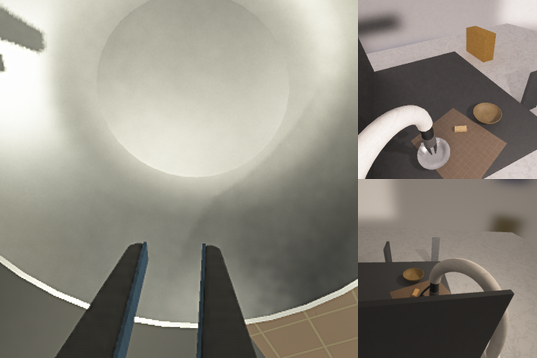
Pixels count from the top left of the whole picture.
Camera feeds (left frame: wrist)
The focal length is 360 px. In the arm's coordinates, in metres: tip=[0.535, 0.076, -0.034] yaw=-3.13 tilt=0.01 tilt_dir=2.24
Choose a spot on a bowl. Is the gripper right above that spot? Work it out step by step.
Bowl: pixel (192, 112)
Where the gripper would land: (189, 146)
Gap right in the picture ≈ 0.002 m
Gap up in the picture ≈ 0.016 m
Picture right, in the arm's axes = (cos(yaw), sin(yaw)) = (cos(-3.13), sin(-3.13)) = (-1.000, -0.012)
Picture up, in the arm's axes = (-sin(yaw), cos(yaw)) = (0.012, -1.000)
Move = gap right * picture right + gap up * picture up = 0.002 * (-1.000, -0.012) + 0.016 * (0.012, -1.000) = (-0.002, -0.016) m
Target = tip + move = (0.535, 0.076) + (-0.002, -0.016) = (0.533, 0.060) m
Length of the move = sqrt((-0.002)^2 + (-0.016)^2) = 0.016 m
Lined up (within 0.02 m)? 0.016 < 0.02, so yes
